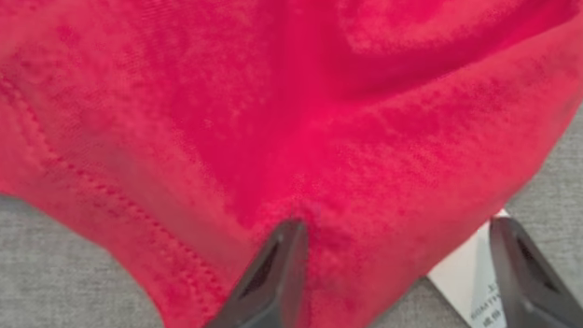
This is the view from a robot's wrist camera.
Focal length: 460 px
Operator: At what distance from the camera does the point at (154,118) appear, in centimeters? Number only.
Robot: 11.0
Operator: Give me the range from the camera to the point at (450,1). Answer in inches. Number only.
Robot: 5.0
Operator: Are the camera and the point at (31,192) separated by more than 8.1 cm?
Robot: yes
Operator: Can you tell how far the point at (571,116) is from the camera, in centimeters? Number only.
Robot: 11.6
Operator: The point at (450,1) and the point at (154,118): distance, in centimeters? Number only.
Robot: 8.4
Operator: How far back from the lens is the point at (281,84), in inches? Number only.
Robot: 4.7
